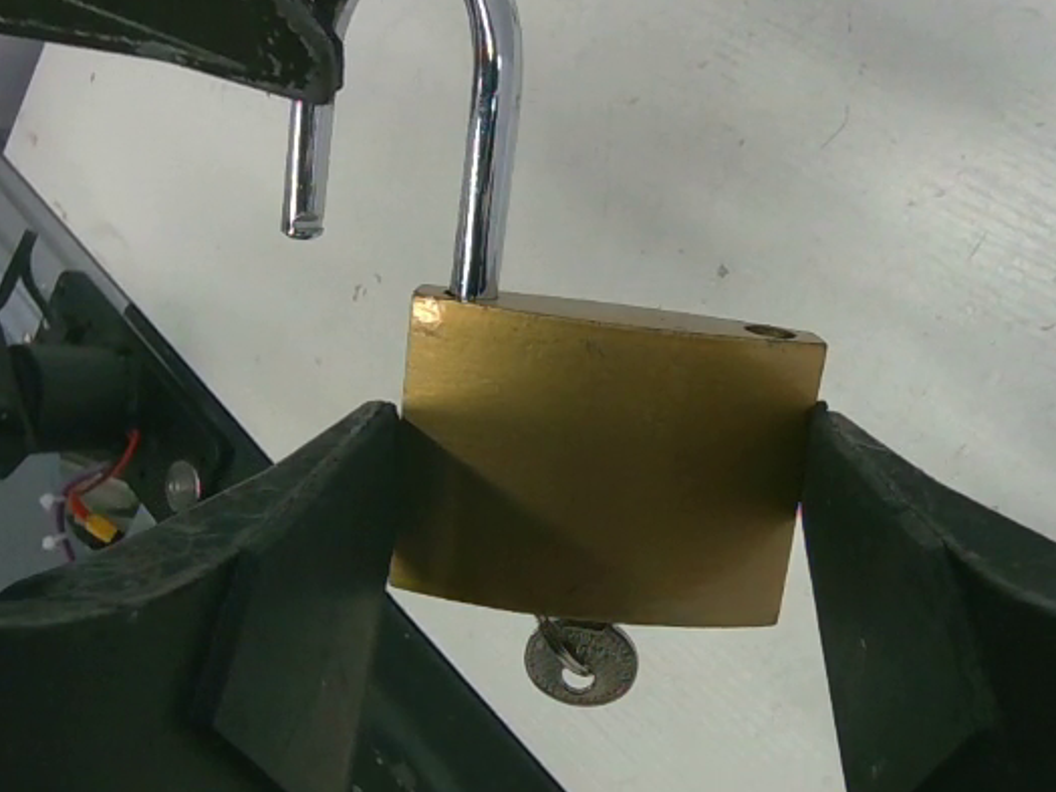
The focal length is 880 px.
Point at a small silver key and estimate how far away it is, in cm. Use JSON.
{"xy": [579, 653], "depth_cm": 15.9}
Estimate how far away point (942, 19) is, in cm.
31.6
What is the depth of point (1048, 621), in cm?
6.3
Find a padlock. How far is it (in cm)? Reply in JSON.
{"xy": [603, 416], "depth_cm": 13.6}
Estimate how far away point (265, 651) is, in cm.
8.4
